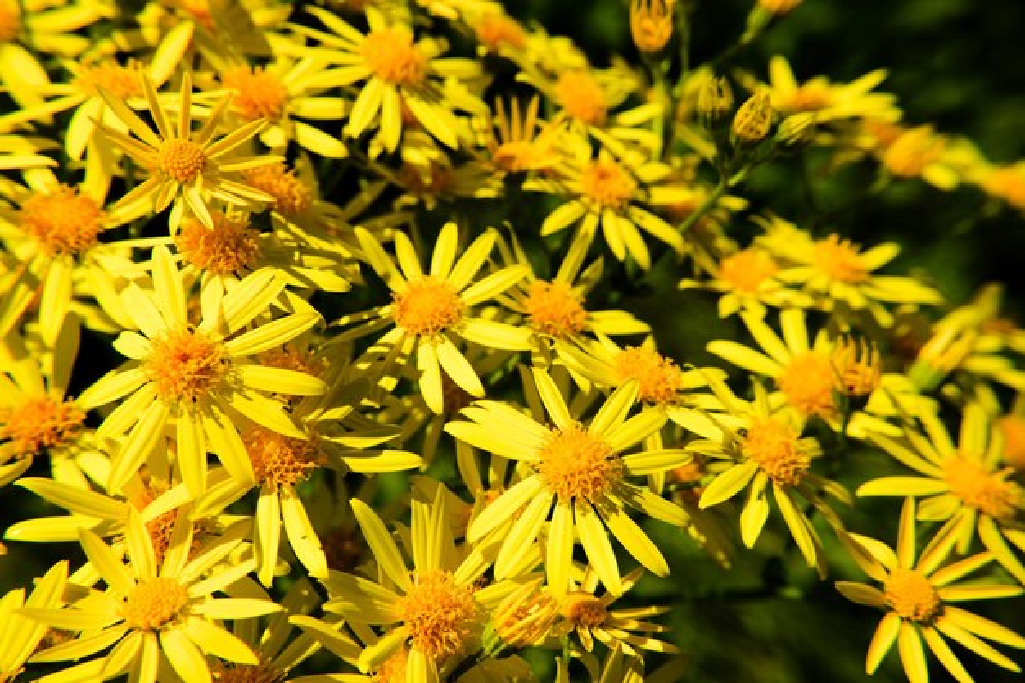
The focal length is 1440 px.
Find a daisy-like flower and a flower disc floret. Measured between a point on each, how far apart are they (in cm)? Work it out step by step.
Daisy-like flower: pixel (197, 374), depth: about 13.2 cm
Flower disc floret: pixel (437, 613), depth: about 13.1 cm
Difference in the image plane: about 3.1 cm
Depth difference = 13.2 - 13.1 = 0.1 cm
Total distance = sqrt(difference in the image plane^2 + depth difference^2) = sqrt(3.1^2 + 0.1^2) = 3.1 cm
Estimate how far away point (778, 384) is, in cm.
16.6
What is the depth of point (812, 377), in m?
0.165
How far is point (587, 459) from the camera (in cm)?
14.0
